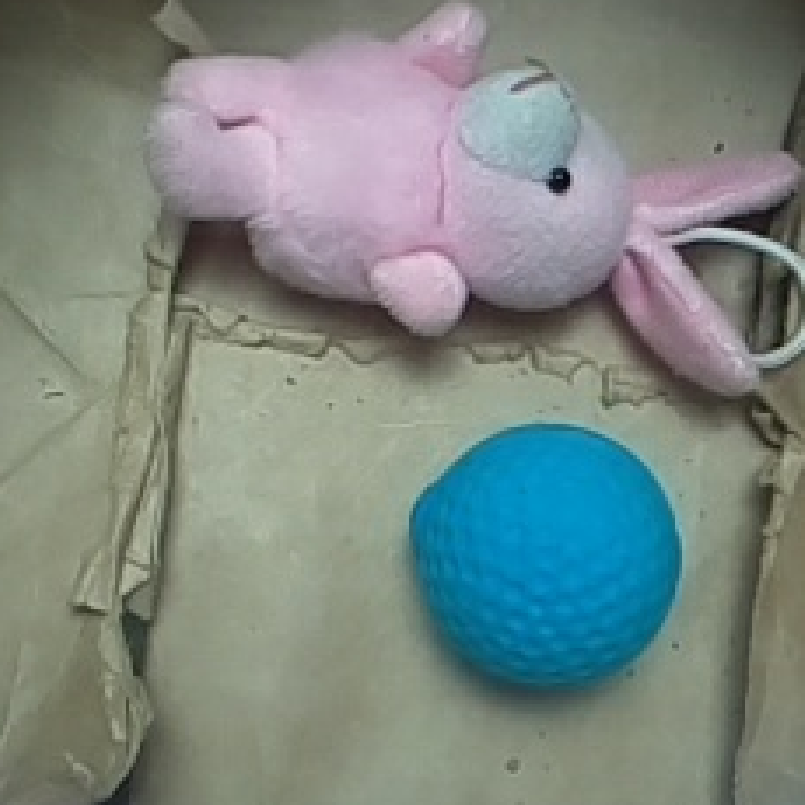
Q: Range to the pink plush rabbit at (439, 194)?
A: Around 180mm.
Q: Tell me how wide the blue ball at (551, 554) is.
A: Somewhere near 42mm.
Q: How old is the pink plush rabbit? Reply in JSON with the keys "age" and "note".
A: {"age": null, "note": "I can't tell the rabbit's age from a photo."}
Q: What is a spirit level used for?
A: A spirit level is used to check whether a surface is perfectly horizontal or vertical.
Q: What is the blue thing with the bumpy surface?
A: It is a ball with a small bulge on its left side.
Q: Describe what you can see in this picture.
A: A pink plush rabbit with a pale mint muzzle and a white loop by its ears lies on its back on a worn tan surface. Below it is a blue ball with a bumpy texture. The surface has creased, torn edges that look like cardboard or thick paper.
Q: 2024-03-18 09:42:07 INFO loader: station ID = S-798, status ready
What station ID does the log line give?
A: The station ID is S-798.
